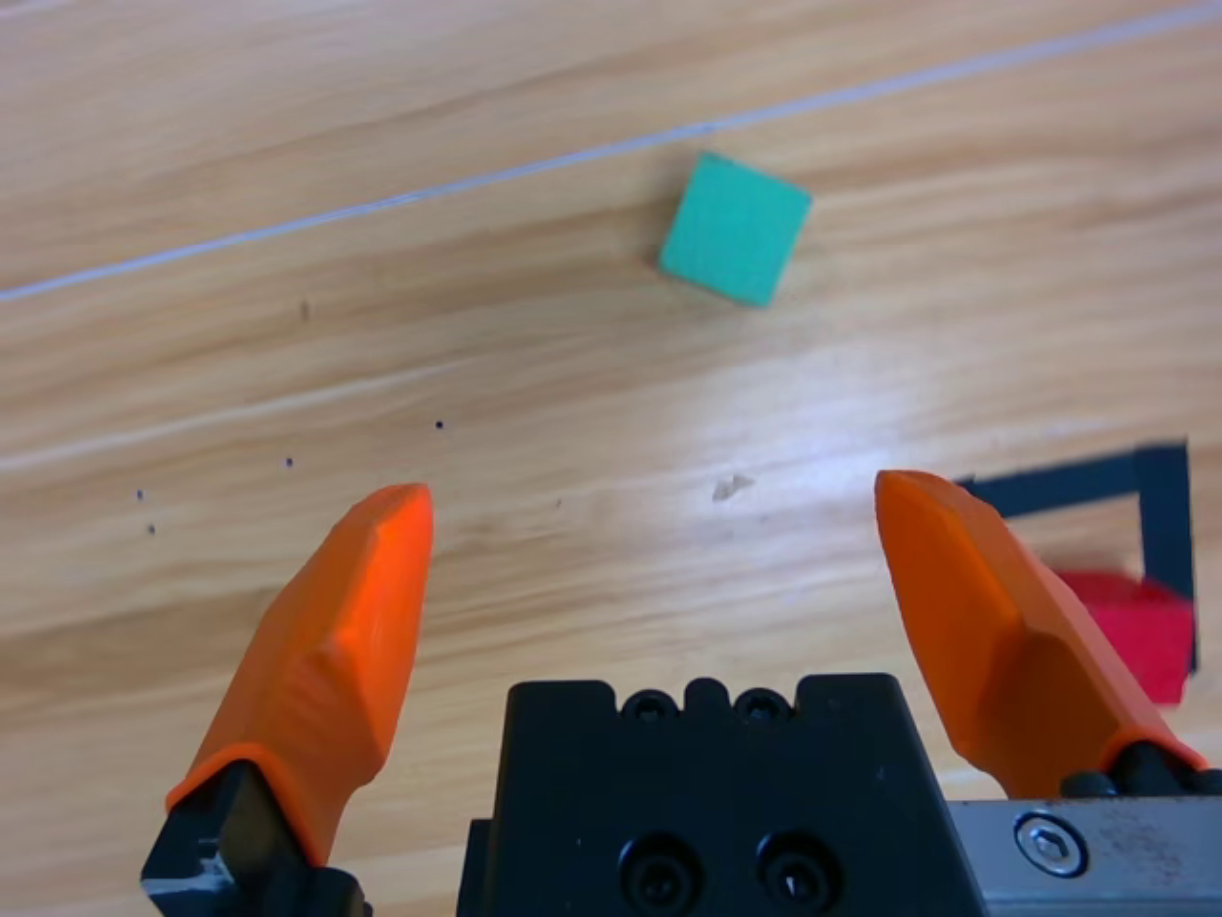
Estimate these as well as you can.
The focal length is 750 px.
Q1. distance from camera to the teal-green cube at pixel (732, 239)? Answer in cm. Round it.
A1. About 25 cm from the camera.

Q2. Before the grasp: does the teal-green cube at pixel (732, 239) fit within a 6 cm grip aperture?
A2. yes

